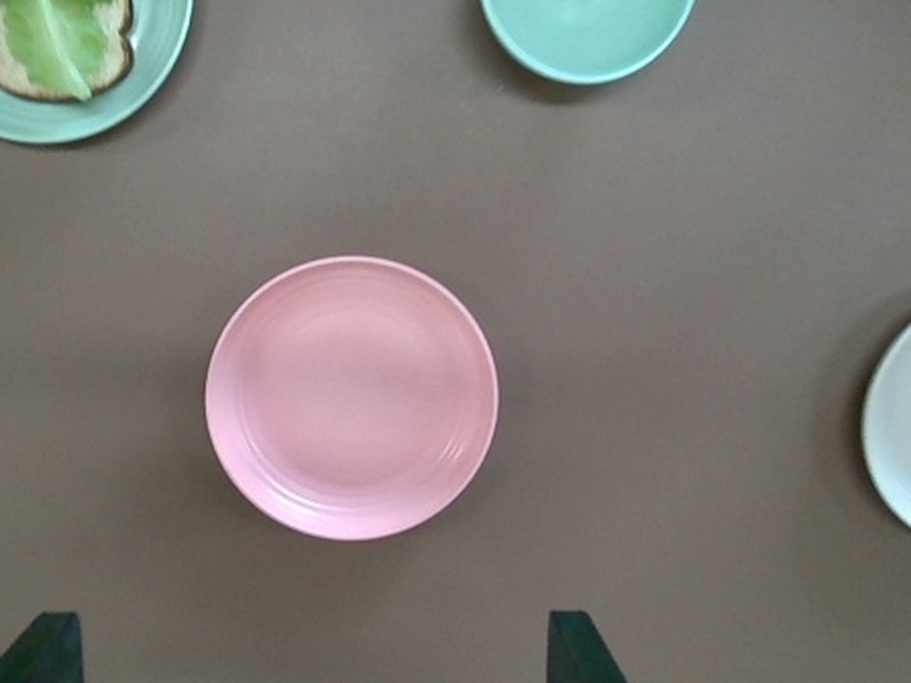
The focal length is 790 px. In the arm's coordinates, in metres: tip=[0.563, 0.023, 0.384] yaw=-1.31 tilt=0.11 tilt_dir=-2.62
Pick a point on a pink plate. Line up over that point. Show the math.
Pink plate: pixel (353, 374)
Going straight down, the gripper lands at: (336, 314)
Gap right in the picture: about 0.010 m
Gap up in the picture: about -0.043 m
Picture right, in the arm's axes = (cos(yaw), sin(yaw)) = (cos(-1.31), sin(-1.31)) = (0.258, -0.966)
Picture up, in the arm's axes = (-sin(yaw), cos(yaw)) = (0.966, 0.258)
Move = gap right * picture right + gap up * picture up = 0.010 * (0.258, -0.966) + (-0.043) * (0.966, 0.258) = (-0.039, -0.021) m
New position = tip + move = (0.563, 0.023) + (-0.039, -0.021) = (0.524, 0.002) m
Length of the move = sqrt((-0.039)^2 + (-0.021)^2) = 0.044 m
Lined up already (within 0.02 m)? 0.044 >= 0.02, so no
